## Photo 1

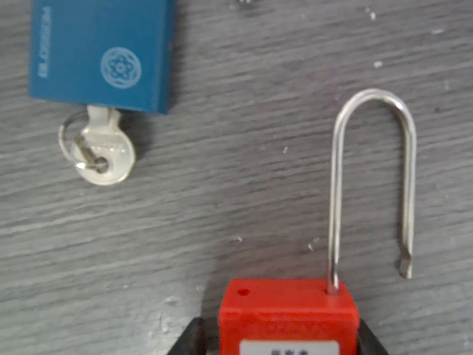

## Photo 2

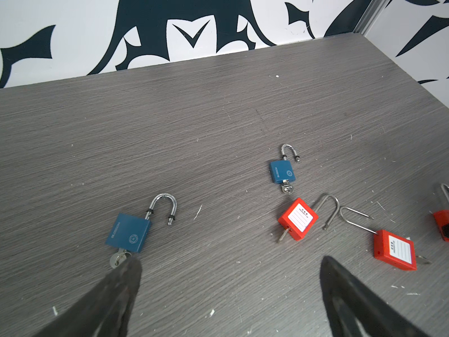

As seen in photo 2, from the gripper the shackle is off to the left.
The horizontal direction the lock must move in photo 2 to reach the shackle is left.
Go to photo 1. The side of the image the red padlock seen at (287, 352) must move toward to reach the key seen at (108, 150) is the left.
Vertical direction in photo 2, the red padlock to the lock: up.
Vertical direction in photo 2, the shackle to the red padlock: down.
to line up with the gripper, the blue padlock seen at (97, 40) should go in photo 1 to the right.
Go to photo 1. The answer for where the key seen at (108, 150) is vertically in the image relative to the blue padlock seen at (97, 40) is down.
